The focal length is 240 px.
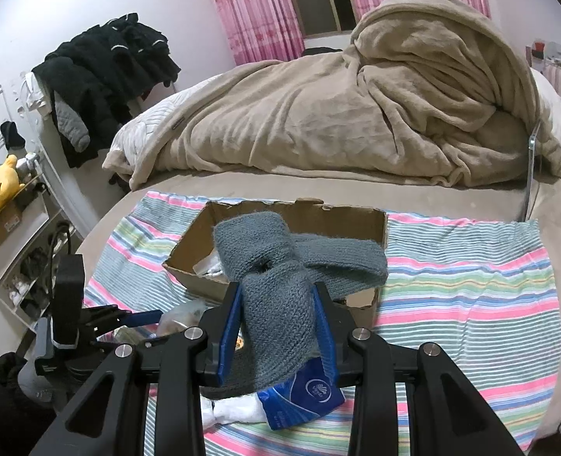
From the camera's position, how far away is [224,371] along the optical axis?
66 mm

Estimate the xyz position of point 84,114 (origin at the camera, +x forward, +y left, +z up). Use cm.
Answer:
(86.4, 106.3, 61.3)

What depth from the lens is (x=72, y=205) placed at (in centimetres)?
111.4

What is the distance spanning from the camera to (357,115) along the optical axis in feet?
1.354

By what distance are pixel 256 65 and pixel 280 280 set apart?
0.781 metres

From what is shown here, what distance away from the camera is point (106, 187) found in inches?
59.18

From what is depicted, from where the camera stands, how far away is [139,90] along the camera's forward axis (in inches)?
49.63

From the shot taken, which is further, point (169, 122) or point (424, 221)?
point (169, 122)

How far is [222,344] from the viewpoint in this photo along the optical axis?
2.91 inches

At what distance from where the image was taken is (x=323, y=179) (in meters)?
0.495

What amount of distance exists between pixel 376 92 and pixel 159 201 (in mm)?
513

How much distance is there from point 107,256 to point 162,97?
1.756 metres

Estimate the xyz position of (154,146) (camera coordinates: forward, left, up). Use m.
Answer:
(0.607, 0.369, 0.240)

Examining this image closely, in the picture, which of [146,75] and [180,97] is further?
[146,75]

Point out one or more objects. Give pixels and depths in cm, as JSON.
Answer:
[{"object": "tan blanket", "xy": [318, 107], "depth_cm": 44.2}, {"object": "grey sock", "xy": [280, 282], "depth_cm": 11.6}, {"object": "cardboard box", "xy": [341, 220], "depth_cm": 28.0}]

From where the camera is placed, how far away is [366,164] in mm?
448

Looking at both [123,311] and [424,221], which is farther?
[424,221]

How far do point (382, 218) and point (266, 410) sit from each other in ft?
0.748
